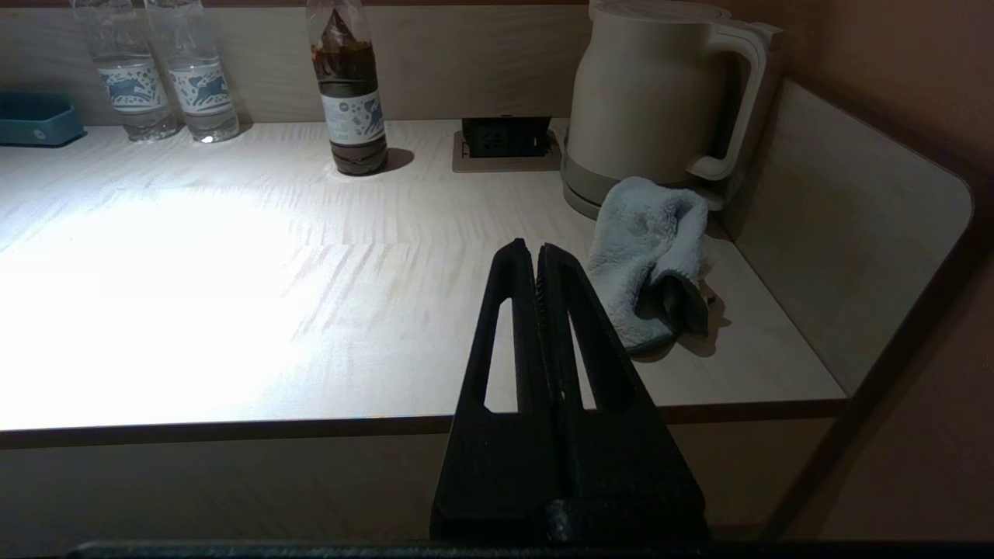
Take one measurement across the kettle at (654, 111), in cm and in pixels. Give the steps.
Physical size ≈ 16.8 cm
Edges: (573, 99), (759, 128)
Size in the image = √((759 - 573)² + (128 - 99)²) = 188 px
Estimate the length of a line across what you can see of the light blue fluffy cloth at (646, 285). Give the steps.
Physical size ≈ 13.7 cm
Edges: (646, 353), (647, 180)
Size in the image = √((647 - 646)² + (353 - 180)²) = 173 px
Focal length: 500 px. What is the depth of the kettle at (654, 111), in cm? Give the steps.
Depth = focal length × physical size / size in the image = 500 × 16.8 / 188 = 44.7 cm
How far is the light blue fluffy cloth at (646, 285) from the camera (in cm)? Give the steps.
Depth = focal length × physical size / size in the image = 500 × 13.7 / 173 = 39.6 cm
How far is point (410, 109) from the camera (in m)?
0.713
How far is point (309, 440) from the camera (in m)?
0.324
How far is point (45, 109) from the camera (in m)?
0.657
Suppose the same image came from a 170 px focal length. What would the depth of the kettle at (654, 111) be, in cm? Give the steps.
Depth = focal length × physical size / size in the image = 170 × 16.8 / 188 = 15.2 cm
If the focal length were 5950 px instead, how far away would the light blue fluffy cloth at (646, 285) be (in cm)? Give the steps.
Depth = focal length × physical size / size in the image = 5950 × 13.7 / 173 = 471.2 cm
